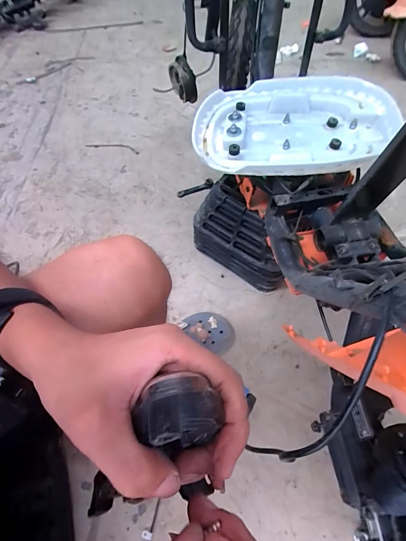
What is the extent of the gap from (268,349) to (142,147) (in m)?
0.78

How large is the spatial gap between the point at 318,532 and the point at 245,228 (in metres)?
0.57

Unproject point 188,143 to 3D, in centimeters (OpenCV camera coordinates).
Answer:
(-4.9, -43.4, 104.0)

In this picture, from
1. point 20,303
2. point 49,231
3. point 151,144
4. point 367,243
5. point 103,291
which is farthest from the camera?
point 151,144

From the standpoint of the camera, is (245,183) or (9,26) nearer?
(245,183)

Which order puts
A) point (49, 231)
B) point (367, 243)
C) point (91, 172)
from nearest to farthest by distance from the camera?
point (367, 243) → point (49, 231) → point (91, 172)

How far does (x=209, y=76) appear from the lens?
1077mm

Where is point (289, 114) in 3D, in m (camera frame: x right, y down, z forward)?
(0.174, -0.313, 0.610)

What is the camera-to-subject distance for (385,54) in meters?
1.48

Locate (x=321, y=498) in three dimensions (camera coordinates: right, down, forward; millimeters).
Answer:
(217, 419, 557)

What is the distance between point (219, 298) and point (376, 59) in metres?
1.50

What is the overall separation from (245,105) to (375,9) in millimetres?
1574

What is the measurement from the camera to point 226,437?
15.2cm

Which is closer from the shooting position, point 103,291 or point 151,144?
point 103,291

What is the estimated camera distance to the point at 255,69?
0.71 meters

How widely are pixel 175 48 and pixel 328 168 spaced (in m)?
1.27

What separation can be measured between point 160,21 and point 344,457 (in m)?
1.60

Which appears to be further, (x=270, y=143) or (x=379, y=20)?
(x=379, y=20)

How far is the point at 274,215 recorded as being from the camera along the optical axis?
0.55 metres

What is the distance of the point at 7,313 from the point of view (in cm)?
20.8

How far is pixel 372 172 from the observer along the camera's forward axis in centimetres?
38.4

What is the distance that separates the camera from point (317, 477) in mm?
574

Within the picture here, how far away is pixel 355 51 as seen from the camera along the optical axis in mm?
1447
